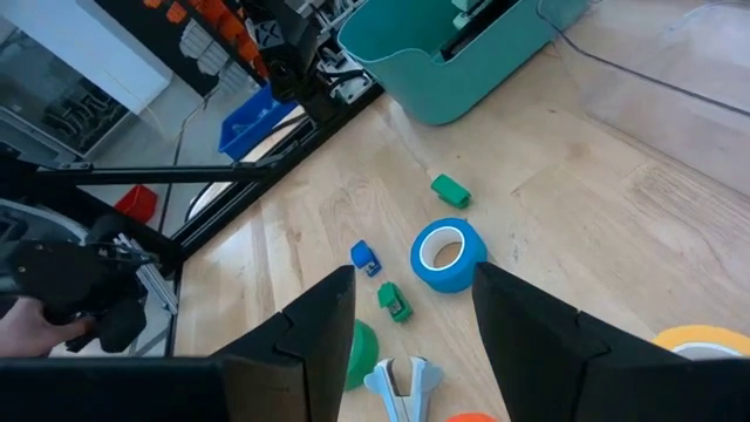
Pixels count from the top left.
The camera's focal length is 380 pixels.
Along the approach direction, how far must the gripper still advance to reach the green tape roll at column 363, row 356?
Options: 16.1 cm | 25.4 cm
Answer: 16.1 cm
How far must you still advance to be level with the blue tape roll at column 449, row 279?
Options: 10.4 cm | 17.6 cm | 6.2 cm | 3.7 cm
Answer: 17.6 cm
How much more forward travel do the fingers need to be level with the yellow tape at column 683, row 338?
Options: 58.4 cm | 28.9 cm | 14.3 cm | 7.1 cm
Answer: 7.1 cm
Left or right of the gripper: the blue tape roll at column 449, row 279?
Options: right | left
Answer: right
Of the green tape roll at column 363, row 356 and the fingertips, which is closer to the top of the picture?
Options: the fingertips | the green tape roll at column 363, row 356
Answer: the fingertips
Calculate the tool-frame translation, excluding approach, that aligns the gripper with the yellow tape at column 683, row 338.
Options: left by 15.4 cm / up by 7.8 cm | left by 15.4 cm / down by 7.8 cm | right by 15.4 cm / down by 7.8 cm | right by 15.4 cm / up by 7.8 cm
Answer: right by 15.4 cm / down by 7.8 cm
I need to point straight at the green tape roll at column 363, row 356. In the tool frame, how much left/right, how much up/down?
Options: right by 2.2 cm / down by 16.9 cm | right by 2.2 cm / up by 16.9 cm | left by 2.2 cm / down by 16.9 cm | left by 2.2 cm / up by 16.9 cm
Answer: left by 2.2 cm / down by 16.9 cm
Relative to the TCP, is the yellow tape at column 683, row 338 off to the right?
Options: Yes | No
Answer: Yes
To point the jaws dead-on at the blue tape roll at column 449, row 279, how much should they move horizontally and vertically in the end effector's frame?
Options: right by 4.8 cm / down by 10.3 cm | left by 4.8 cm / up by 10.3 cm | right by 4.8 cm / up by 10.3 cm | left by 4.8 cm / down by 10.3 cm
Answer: right by 4.8 cm / down by 10.3 cm
